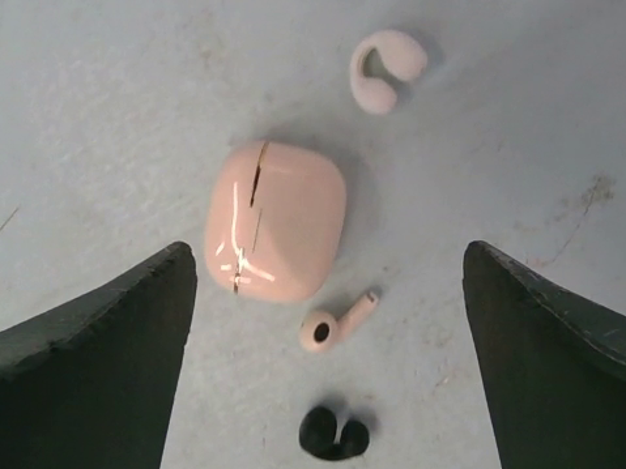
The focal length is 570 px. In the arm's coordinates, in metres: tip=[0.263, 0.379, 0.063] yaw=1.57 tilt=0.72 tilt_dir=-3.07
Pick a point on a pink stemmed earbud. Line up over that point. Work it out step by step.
Pink stemmed earbud: pixel (339, 323)
Going straight down, the gripper lands at: (335, 220)
Gap right in the image ≈ 0.000 m
Gap up in the image ≈ -0.042 m
Image right, in the arm's axes = (cos(yaw), sin(yaw)) = (cos(1.57), sin(1.57)) = (0.001, 1.000)
Image up, in the arm's axes = (-sin(yaw), cos(yaw)) = (-1.000, 0.001)
Move = gap right × image right + gap up × image up = 0.000 × (0.001, 1.000) + (-0.042) × (-1.000, 0.001) = (0.042, 0.000) m
Target = tip + move = (0.263, 0.379) + (0.042, 0.000) = (0.305, 0.379) m
Length of the move = √(0.042² + 0.000²) = 0.042 m
Lined up before moving (within 0.02 m)? 0.042 ≥ 0.02, so no
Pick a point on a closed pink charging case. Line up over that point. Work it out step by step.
Closed pink charging case: pixel (275, 220)
Going straight down, the gripper lands at: (335, 220)
Gap right in the image ≈ -0.019 m
Gap up in the image ≈ 0.002 m
Image right, in the arm's axes = (cos(yaw), sin(yaw)) = (cos(1.57), sin(1.57)) = (0.001, 1.000)
Image up, in the arm's axes = (-sin(yaw), cos(yaw)) = (-1.000, 0.001)
Move = gap right × image right + gap up × image up = -0.019 × (0.001, 1.000) + 0.002 × (-1.000, 0.001) = (-0.002, -0.019) m
Target = tip + move = (0.263, 0.379) + (-0.002, -0.019) = (0.261, 0.360) m
Length of the move = √((-0.002)² + (-0.019)²) = 0.019 m
Lined up before moving (within 0.02 m)? 0.019 < 0.02, so yes
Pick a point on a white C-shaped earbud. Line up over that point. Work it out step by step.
White C-shaped earbud: pixel (409, 55)
Going straight down, the gripper lands at: (335, 220)
Gap right in the image ≈ 0.024 m
Gap up in the image ≈ 0.054 m
Image right, in the arm's axes = (cos(yaw), sin(yaw)) = (cos(1.57), sin(1.57)) = (0.001, 1.000)
Image up, in the arm's axes = (-sin(yaw), cos(yaw)) = (-1.000, 0.001)
Move = gap right × image right + gap up × image up = 0.024 × (0.001, 1.000) + 0.054 × (-1.000, 0.001) = (-0.054, 0.024) m
Target = tip + move = (0.263, 0.379) + (-0.054, 0.024) = (0.209, 0.403) m
Length of the move = √((-0.054)² + 0.024²) = 0.059 m
Lined up before moving (within 0.02 m)? 0.059 ≥ 0.02, so no
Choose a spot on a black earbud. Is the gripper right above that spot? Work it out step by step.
Black earbud: pixel (332, 435)
Going straight down, the gripper lands at: (335, 220)
Gap right in the image ≈ -0.002 m
Gap up in the image ≈ -0.085 m
Image right, in the arm's axes = (cos(yaw), sin(yaw)) = (cos(1.57), sin(1.57)) = (0.001, 1.000)
Image up, in the arm's axes = (-sin(yaw), cos(yaw)) = (-1.000, 0.001)
Move = gap right × image right + gap up × image up = -0.002 × (0.001, 1.000) + (-0.085) × (-1.000, 0.001) = (0.085, -0.002) m
Target = tip + move = (0.263, 0.379) + (0.085, -0.002) = (0.348, 0.377) m
Length of the move = √(0.085² + (-0.002)²) = 0.085 m
Lined up (within 0.02 m)? 0.085 ≥ 0.02, so no
